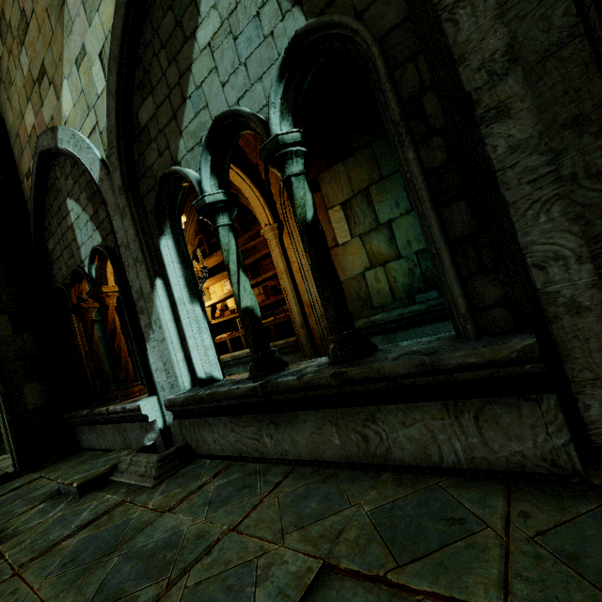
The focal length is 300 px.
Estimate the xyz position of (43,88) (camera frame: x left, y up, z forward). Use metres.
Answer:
(4.29, 3.53, 5.02)

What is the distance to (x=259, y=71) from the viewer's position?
8.32 ft

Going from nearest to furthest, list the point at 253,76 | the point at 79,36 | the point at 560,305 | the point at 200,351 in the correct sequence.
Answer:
the point at 560,305
the point at 253,76
the point at 200,351
the point at 79,36

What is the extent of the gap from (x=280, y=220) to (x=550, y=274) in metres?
5.40

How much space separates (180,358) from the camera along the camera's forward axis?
12.2ft

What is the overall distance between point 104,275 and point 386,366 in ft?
15.9

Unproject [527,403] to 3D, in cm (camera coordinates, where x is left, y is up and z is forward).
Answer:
(-118, -53, 156)

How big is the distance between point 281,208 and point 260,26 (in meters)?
3.87

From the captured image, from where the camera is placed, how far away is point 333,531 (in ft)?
5.62

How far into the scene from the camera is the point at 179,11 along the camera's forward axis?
2.99 metres

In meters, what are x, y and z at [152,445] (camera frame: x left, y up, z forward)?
(1.96, -1.91, 3.97)

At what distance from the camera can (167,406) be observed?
11.2 ft

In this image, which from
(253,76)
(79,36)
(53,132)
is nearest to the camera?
(253,76)

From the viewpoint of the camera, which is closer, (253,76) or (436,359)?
(436,359)

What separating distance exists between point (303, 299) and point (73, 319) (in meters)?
4.68

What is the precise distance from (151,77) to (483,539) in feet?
15.8

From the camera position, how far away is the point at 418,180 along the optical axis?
182cm

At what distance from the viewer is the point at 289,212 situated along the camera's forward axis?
6.37m

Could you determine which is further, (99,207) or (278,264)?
(278,264)

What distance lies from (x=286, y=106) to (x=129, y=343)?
11.2 metres

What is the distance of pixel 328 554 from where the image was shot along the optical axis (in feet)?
5.06

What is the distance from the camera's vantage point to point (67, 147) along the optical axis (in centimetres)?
462
